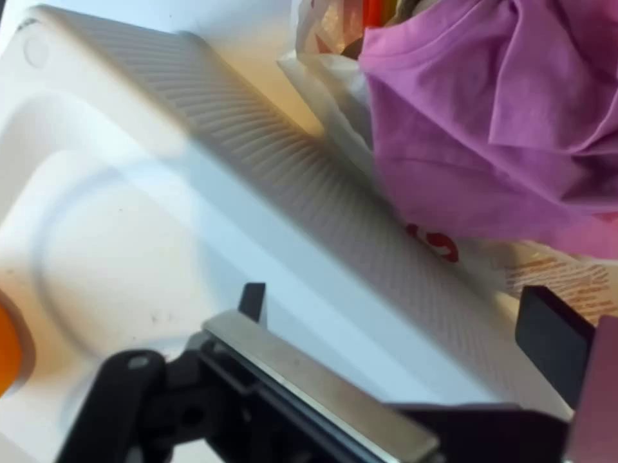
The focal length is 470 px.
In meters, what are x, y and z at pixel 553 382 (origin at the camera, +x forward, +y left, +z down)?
(0.142, -0.073, 0.045)

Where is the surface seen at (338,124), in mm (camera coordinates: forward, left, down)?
(274, -17, -62)

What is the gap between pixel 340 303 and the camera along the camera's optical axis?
0.728ft

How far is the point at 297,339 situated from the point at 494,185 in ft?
0.409

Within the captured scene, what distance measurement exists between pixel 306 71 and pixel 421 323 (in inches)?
5.96

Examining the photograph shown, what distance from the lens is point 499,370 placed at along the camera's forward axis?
23.9cm

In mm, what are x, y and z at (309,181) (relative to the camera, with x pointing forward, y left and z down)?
(263, 0, -28)

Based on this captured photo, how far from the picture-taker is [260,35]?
35.0 centimetres

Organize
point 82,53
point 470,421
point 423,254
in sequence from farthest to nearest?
point 423,254 → point 82,53 → point 470,421

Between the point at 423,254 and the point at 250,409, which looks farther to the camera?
the point at 423,254

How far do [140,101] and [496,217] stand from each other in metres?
0.184

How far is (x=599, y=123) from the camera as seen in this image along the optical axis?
20.3cm

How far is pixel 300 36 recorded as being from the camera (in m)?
0.275

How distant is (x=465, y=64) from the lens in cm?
21.3

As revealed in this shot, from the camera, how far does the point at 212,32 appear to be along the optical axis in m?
0.356

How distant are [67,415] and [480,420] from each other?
0.850ft

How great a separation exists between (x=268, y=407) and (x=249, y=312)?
47 millimetres

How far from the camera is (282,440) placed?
9.4cm

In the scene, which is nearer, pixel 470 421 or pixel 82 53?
pixel 470 421

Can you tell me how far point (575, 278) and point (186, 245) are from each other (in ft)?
0.814

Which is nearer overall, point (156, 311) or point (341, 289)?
point (341, 289)

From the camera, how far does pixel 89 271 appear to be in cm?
24.5

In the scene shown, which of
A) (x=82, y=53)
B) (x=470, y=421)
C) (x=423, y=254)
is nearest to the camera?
(x=470, y=421)
